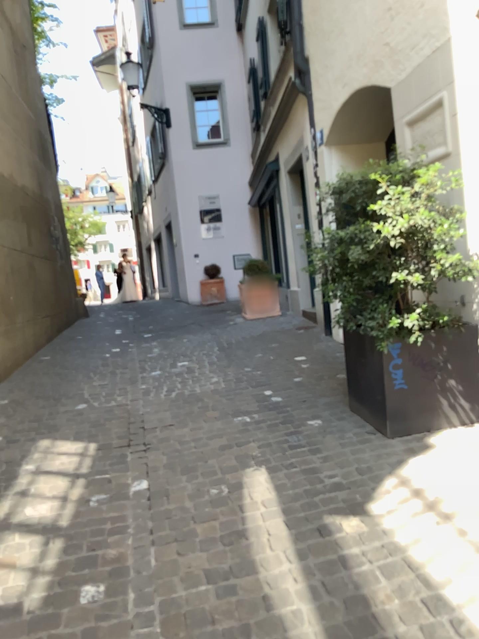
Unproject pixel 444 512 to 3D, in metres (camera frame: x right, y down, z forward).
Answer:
(0.88, 0.84, 2.26)

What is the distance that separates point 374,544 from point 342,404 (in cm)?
172

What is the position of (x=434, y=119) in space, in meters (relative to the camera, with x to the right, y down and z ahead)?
(1.27, -1.30, 3.44)

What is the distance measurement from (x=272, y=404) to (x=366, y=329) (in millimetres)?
1119

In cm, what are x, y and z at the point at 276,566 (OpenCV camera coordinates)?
(14, 98, 206)

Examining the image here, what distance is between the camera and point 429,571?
6.23ft

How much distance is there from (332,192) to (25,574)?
8.80 feet

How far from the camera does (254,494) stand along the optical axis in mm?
2619

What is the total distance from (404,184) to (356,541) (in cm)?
204

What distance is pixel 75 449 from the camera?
3393 mm

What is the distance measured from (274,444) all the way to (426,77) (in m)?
2.59

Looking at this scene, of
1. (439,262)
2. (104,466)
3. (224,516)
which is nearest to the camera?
(224,516)

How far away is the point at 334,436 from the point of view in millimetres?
3205

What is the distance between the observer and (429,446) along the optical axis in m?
2.88

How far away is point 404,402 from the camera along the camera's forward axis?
3.09m

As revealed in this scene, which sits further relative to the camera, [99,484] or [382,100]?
[382,100]

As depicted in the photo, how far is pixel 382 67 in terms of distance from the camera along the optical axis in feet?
13.3

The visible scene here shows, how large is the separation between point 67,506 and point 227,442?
41.9 inches

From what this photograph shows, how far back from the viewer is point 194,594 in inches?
77.4

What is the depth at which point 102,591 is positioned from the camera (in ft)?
6.65

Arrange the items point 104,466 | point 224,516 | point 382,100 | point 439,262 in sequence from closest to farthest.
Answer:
1. point 224,516
2. point 439,262
3. point 104,466
4. point 382,100

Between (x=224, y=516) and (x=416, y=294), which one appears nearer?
(x=224, y=516)

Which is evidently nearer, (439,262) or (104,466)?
(439,262)
